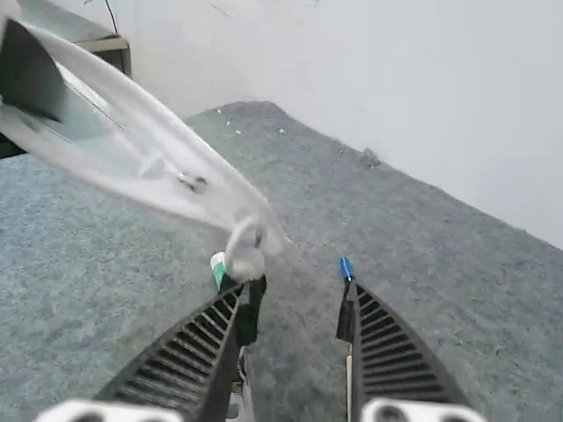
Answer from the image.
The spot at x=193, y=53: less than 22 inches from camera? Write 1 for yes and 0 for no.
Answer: 0
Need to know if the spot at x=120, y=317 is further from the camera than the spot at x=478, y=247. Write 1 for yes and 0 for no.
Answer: 0
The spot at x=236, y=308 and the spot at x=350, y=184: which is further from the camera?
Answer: spot at x=350, y=184
